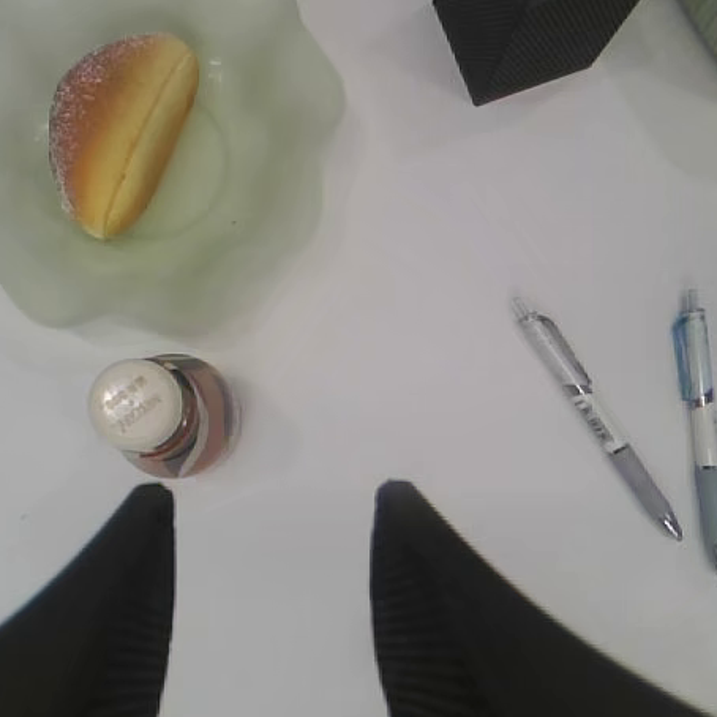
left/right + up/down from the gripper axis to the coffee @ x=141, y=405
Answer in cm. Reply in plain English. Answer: Move 4.4 centimetres to the left and 4.5 centimetres down.
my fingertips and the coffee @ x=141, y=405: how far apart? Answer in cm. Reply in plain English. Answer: About 15.2 centimetres straight-line.
